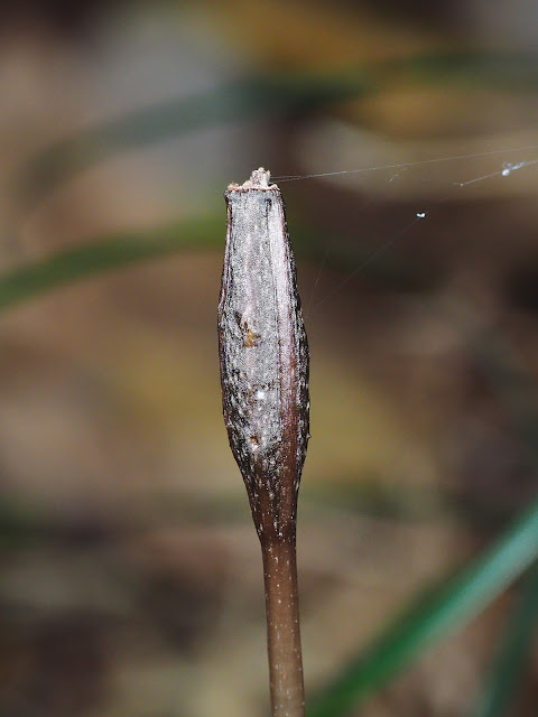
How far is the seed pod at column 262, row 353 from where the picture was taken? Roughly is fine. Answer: about 9 cm
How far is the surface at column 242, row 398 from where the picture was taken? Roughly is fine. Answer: about 9 cm
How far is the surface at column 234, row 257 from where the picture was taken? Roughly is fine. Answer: about 9 cm
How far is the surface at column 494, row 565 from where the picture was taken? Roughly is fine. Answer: about 10 cm
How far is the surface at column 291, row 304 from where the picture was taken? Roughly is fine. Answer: about 9 cm
